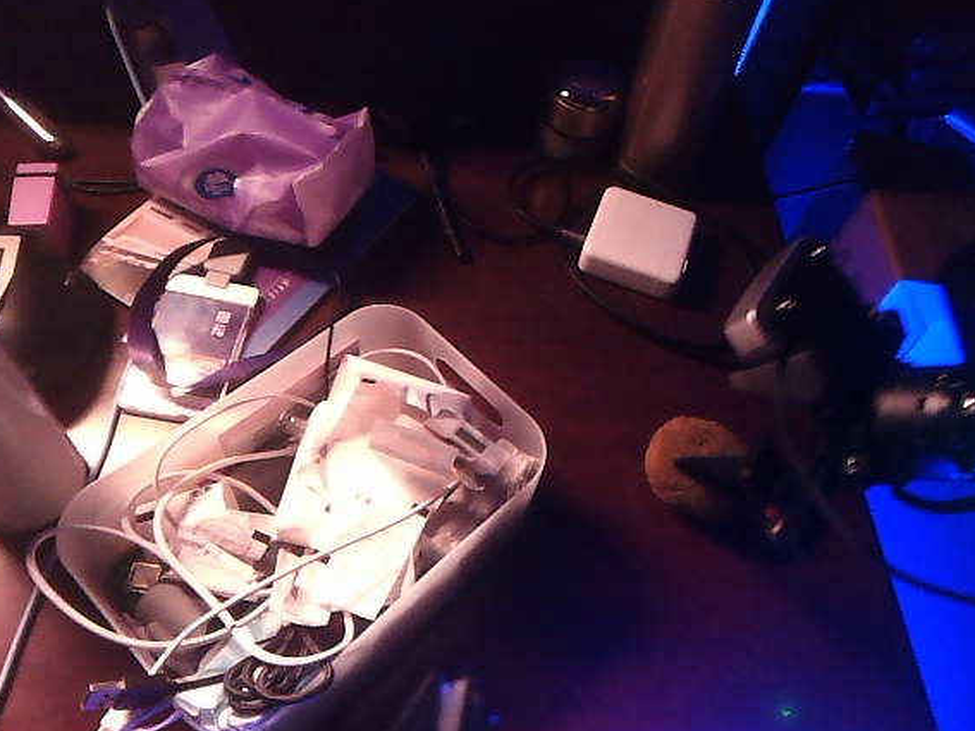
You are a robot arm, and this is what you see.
The breadth of the purple bag is about 10 centimetres.
The purple bag @ x=246, y=153 and the flat white block @ x=640, y=239 sit about 29 centimetres from each other.
The range from the camera to the flat white block is 61 centimetres.
